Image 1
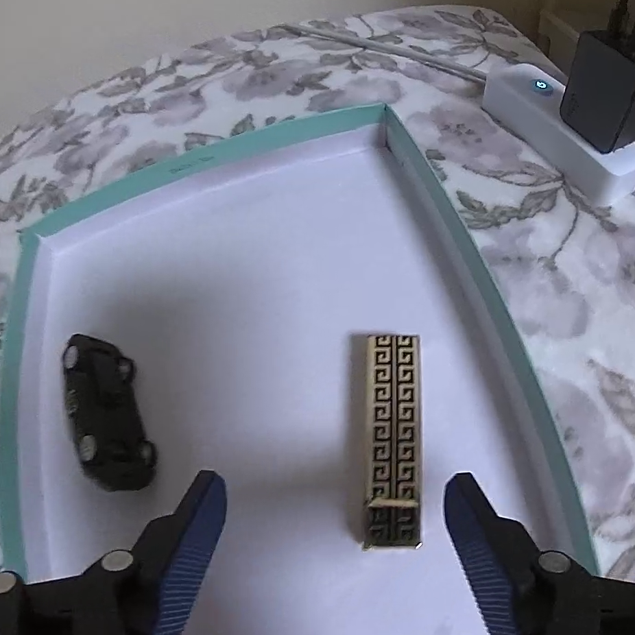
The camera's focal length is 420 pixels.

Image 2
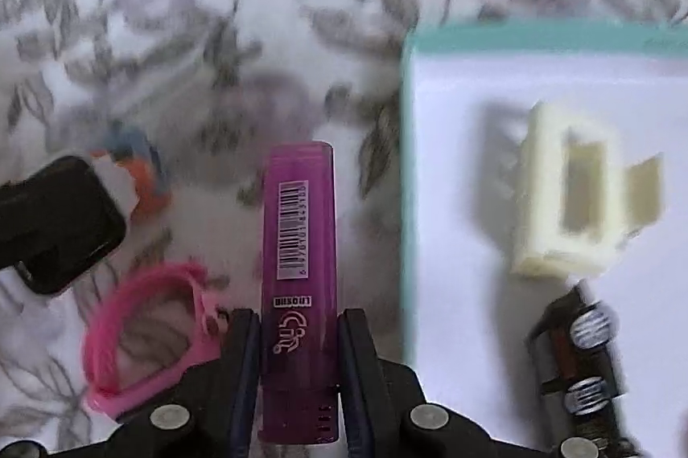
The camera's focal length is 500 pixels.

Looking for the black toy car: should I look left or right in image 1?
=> Left
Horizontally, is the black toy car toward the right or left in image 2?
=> Right
